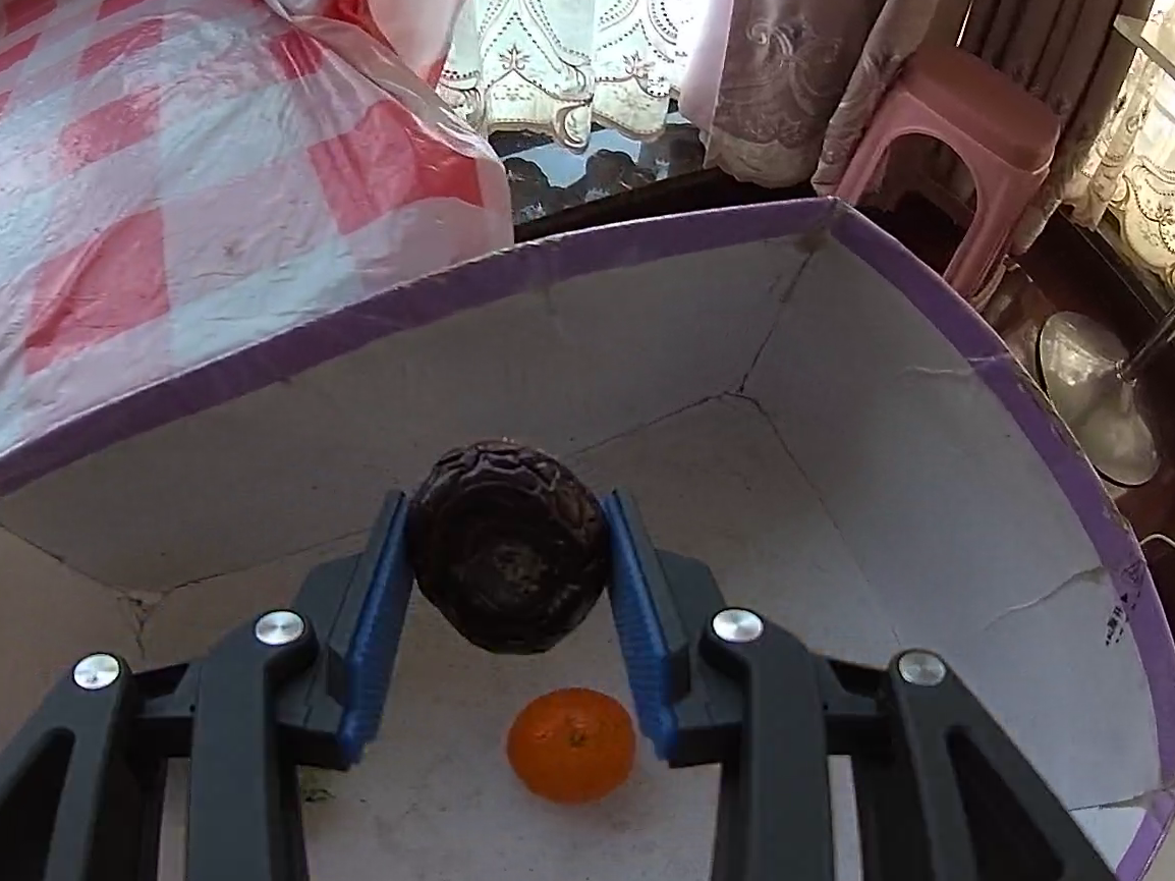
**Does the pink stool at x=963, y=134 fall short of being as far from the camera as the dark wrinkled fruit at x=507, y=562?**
no

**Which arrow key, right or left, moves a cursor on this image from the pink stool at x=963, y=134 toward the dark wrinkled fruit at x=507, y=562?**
left

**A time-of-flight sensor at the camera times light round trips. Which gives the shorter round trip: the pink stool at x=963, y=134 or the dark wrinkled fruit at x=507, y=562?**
the dark wrinkled fruit

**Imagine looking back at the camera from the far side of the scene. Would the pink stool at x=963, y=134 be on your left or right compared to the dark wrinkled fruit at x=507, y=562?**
left

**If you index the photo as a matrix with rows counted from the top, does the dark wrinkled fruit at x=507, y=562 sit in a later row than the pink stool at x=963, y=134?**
yes

